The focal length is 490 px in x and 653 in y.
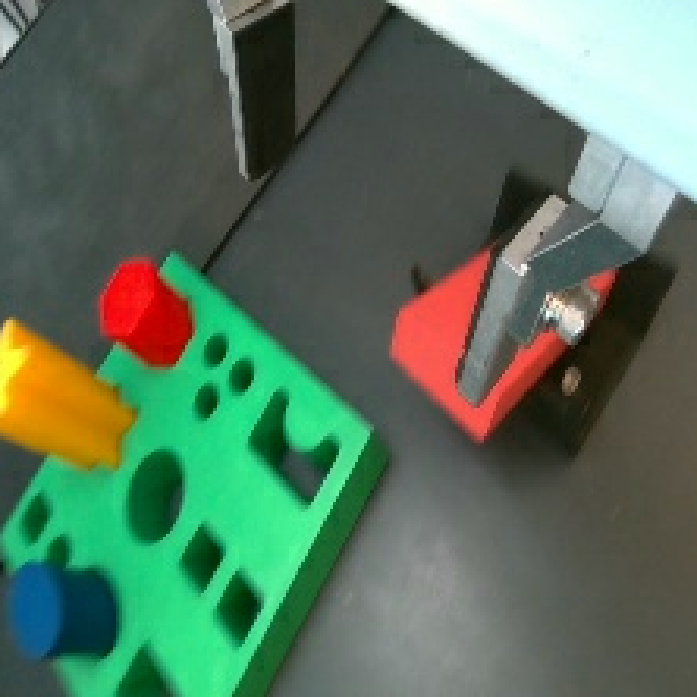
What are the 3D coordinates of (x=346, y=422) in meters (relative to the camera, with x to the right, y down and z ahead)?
(-0.001, 0.037, 0.328)

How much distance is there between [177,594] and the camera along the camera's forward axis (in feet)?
1.075

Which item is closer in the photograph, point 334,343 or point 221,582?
point 221,582

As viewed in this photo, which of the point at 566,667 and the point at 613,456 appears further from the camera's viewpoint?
the point at 613,456

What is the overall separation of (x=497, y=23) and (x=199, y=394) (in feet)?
1.110

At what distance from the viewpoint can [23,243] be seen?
417 millimetres

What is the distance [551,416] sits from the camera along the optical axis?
295 millimetres

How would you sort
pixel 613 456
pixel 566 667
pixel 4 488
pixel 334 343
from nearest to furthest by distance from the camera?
pixel 566 667 → pixel 613 456 → pixel 334 343 → pixel 4 488

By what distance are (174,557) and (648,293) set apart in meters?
0.341

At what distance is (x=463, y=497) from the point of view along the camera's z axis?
340mm

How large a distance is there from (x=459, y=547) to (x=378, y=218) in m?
0.217

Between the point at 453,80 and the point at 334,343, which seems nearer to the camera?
the point at 334,343

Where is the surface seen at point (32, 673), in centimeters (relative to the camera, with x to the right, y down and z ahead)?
(-26.6, 20.6, 40.1)

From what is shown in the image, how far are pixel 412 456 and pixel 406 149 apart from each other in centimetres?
21.2

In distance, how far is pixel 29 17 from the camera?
0.543 meters

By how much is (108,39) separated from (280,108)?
35.3cm

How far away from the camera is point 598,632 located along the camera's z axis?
0.293 metres

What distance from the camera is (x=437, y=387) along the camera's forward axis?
26.1 cm

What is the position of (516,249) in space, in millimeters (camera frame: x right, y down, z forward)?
(36, -16, 108)

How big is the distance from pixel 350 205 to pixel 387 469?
18.6cm

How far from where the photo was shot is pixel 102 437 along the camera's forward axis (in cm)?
36.3

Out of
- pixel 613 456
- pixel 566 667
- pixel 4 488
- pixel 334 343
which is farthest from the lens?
pixel 4 488

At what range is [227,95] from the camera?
1.496 ft
